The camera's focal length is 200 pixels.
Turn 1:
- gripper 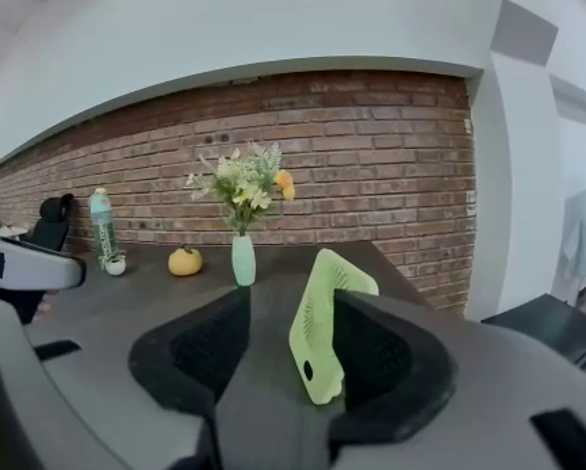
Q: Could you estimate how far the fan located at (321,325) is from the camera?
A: about 25.0 centimeters
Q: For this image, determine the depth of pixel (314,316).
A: about 26.9 centimeters
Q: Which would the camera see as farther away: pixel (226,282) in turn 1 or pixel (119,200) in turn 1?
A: pixel (119,200) in turn 1
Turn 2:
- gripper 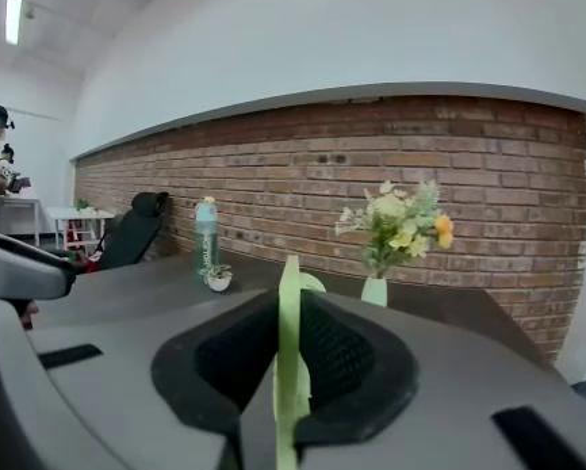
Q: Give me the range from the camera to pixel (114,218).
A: about 153.2 centimeters
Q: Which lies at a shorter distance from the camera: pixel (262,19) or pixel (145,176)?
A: pixel (262,19)
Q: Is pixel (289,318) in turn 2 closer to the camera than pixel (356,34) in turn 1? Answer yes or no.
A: yes
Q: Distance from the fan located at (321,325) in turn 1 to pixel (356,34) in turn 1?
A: about 84.0 centimeters
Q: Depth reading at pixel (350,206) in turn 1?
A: about 76.9 centimeters
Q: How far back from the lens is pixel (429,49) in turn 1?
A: about 46.3 centimeters
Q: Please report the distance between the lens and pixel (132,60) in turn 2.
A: about 113.9 centimeters
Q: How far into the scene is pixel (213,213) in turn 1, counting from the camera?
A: about 81.8 centimeters
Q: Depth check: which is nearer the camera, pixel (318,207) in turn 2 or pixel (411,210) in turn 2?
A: pixel (411,210) in turn 2
